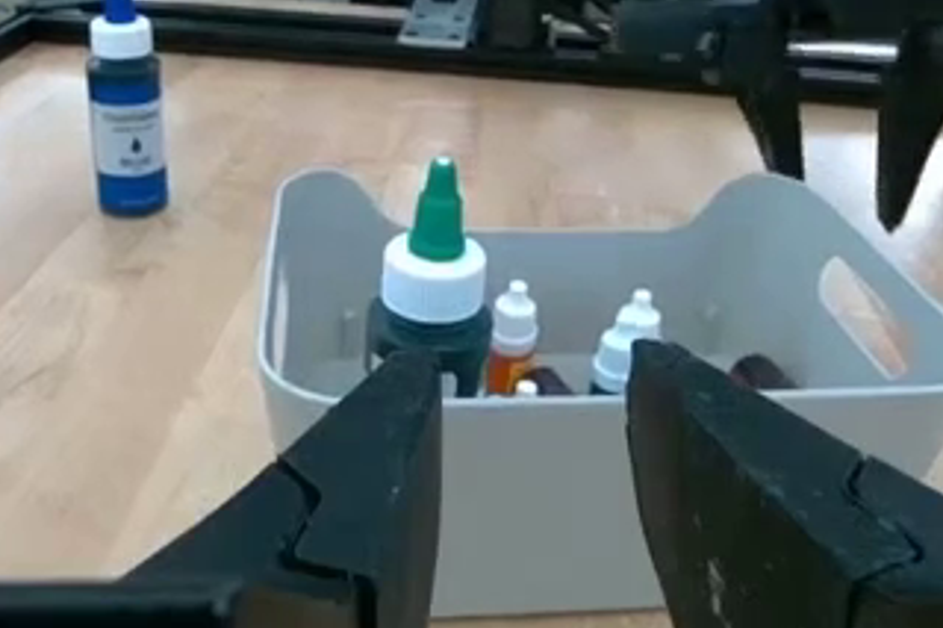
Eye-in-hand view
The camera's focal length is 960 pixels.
Measuring the blue-topped bottle at pixel [125, 72]'s sideways offset from the gripper along the camera's right-to-left axis, is it positive or negative? Answer: Positive
To tow the larger green-topped bottle at pixel [425, 314] farther from the blue-topped bottle at pixel [125, 72], which way should the robot drag it, left or right? Answer: Right
